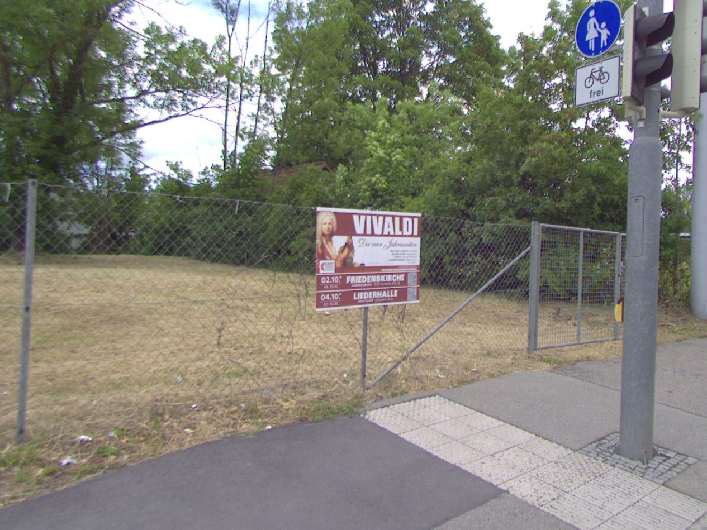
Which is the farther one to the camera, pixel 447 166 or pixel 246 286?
pixel 447 166

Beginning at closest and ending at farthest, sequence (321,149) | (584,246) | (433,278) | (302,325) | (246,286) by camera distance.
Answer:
(584,246), (302,325), (246,286), (433,278), (321,149)

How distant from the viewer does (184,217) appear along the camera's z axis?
2323 centimetres

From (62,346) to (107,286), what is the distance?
184 inches

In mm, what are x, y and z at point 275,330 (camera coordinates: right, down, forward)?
(-983, 804, 7292)

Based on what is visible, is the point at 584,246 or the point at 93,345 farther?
the point at 584,246

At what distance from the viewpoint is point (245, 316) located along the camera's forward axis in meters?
8.21

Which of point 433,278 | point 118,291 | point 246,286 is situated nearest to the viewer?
point 118,291

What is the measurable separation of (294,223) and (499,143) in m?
8.39

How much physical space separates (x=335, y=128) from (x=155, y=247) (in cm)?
924

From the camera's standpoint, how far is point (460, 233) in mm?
12248

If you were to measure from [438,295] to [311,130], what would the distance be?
16.2 meters

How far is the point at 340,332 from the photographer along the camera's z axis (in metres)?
7.67

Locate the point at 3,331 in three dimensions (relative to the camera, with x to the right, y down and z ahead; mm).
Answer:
(-4123, 749, 6972)

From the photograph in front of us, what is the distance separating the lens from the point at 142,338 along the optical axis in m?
6.81

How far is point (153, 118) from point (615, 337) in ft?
49.1

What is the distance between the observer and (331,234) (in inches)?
187

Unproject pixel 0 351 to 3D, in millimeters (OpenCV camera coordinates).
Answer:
(-3652, 852, 6142)

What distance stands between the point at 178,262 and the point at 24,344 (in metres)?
12.7

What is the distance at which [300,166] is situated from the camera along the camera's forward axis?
19.6m

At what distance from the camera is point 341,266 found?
483 cm

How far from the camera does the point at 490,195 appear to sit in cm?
1074
